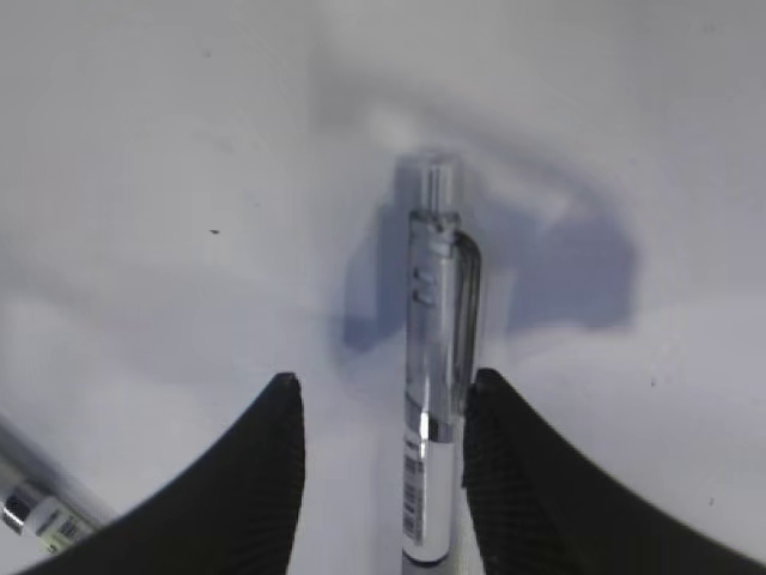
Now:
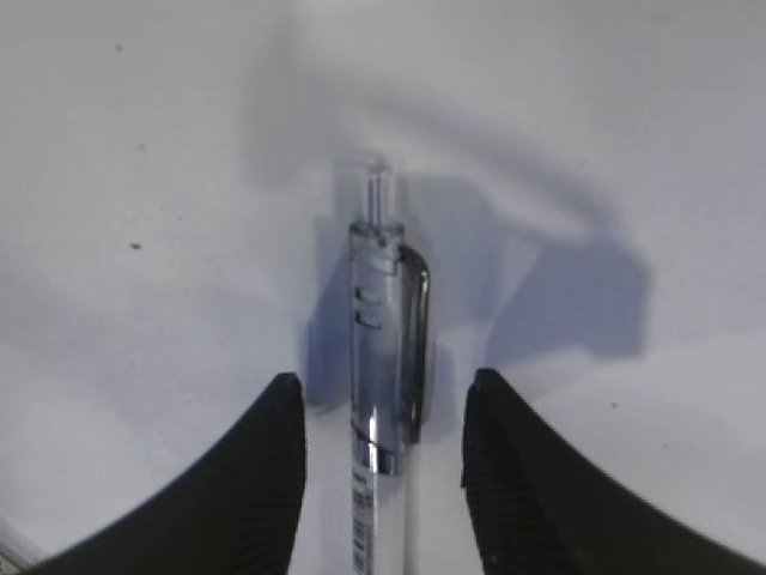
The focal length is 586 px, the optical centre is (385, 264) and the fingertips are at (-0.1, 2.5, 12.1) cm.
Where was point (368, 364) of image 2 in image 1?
[423, 338]
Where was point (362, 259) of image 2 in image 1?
[420, 243]
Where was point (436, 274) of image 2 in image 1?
[487, 257]
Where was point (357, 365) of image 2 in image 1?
[412, 340]
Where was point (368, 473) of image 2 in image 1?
[420, 440]
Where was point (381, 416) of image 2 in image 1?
[433, 386]
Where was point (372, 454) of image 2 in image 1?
[424, 423]
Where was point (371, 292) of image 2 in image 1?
[428, 273]
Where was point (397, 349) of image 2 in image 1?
[450, 325]
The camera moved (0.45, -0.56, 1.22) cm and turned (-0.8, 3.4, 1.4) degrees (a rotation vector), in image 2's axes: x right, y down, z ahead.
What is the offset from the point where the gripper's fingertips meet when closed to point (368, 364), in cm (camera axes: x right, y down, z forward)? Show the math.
Same point in image 1: (423, 338)
Lens distortion: small
Corrected for the turn = (423, 338) rotated by (0.8, -3.4, -1.4) degrees = (390, 329)
Shift in y = 329 - 364 = -35 px
Pixels from centre = 329 - 264 = 65 px
Depth = (focal length * move down - pixels from centre * move ahead) / shift = (586 * (-0.56) - 65 * 1.22) / (-35) = (-328.16 - 79.3) / (-35) = -407.46 / (-35) = 11.6 cm
Right of the camera = (x - centre x) * depth / focal length = (368 - 385) * 11.6 / 586 = -0.3 cm
Down from the camera = (y - centre y) * depth / focal length = (364 - 264) * 11.6 / 586 = 2.0 cm
From the fingertips = (right, down, depth) - fingertips = (-0.3, 2.0, 11.6) - (-0.1, 2.5, 12.1) = (-0.2, -0.5, -0.5) cm
Between the fingers? yes
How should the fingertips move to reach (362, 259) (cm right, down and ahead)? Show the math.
Same point in image 1: (420, 243)
Lens distortion: small
Corrected for the turn = (420, 243) rotated by (0.8, -3.4, -1.4) degrees = (385, 234)
Shift in y = 234 - 259 = -25 px
Pixels from centre = 234 - 264 = -30 px
Depth = (focal length * move down - pixels from centre * move ahead) / shift = (586 * (-0.56) - (-30) * 1.22) / (-25) = (-328.16 - (-36.6)) / (-25) = -291.56 / (-25) = 11.7 cm
Right of the camera = (x - centre x) * depth / focal length = (362 - 385) * 11.7 / 586 = -0.5 cm
Down from the camera = (y - centre y) * depth / focal length = (259 - 264) * 11.7 / 586 = -0.1 cm
From the fingertips = (right, down, depth) - fingertips = (-0.5, -0.1, 11.7) - (-0.1, 2.5, 12.1) = (-0.4, -2.6, -0.4) cm
Between the fingers? no
